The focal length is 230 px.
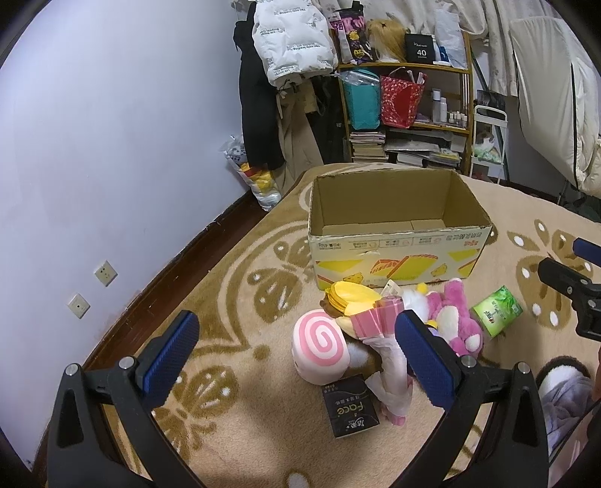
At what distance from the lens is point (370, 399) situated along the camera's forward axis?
0.622 feet

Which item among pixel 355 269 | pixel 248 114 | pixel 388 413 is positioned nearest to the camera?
pixel 388 413

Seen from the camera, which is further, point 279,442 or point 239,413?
point 239,413

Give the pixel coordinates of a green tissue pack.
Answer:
(496, 310)

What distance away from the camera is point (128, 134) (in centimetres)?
71.1

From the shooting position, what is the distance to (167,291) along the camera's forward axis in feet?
3.431

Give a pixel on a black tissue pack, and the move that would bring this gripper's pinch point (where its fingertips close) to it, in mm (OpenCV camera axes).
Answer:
(348, 411), offset (51, 132, 54)

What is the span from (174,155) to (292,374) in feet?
3.551

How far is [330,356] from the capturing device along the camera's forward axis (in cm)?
21.1

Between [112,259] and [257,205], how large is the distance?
944 mm

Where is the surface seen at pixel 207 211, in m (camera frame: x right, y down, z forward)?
(-0.495, -0.187, 1.211)

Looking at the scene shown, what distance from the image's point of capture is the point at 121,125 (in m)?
0.670

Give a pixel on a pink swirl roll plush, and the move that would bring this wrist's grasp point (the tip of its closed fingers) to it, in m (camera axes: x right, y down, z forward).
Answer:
(319, 342), offset (0.023, 0.065, 0.093)

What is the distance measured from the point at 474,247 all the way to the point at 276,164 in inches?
42.49

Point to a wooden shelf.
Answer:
(432, 66)

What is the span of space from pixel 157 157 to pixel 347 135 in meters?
0.972

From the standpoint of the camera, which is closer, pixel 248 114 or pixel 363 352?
pixel 363 352

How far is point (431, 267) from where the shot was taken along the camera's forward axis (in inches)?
10.95

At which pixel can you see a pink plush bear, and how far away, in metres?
[456, 315], 0.211 metres

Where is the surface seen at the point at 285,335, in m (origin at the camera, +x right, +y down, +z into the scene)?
(-0.015, 0.119, 0.290)

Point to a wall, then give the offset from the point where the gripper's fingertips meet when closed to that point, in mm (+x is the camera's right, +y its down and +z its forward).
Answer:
(113, 150), offset (-765, -429, 545)

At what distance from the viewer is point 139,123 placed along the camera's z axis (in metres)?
0.739

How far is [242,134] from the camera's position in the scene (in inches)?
48.38
